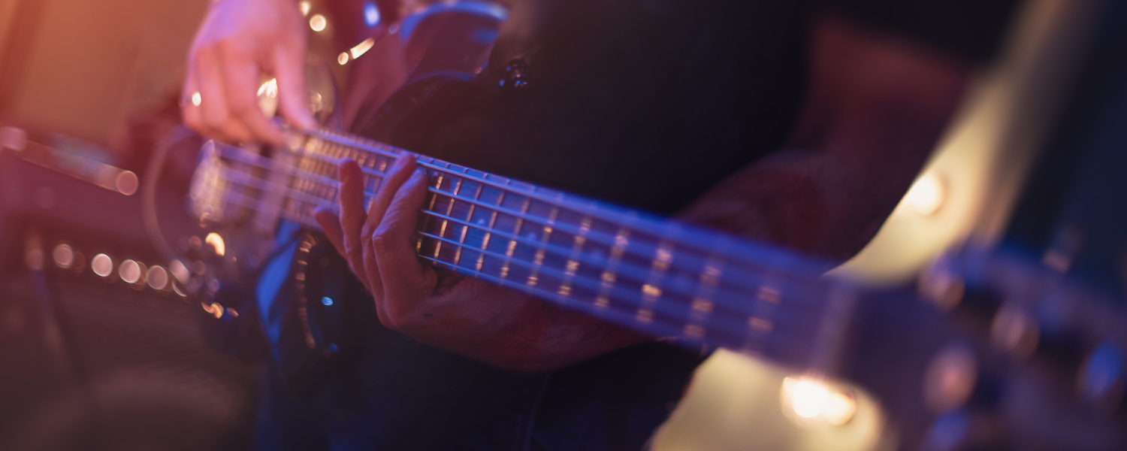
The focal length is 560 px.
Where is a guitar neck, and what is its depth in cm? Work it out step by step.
Position in the image: (558, 248)
Edge pixels: (206, 158), (842, 320)
Apparent size = sqrt((842 - 206)**2 + (320 - 158)**2) = 656 px
Physical size ~ 55.0 cm
Depth = focal length * physical size / apparent size = 560 * 55.0 / 656 = 47.0 cm
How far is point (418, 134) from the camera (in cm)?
57.5
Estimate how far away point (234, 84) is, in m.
0.692
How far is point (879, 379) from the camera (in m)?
0.373
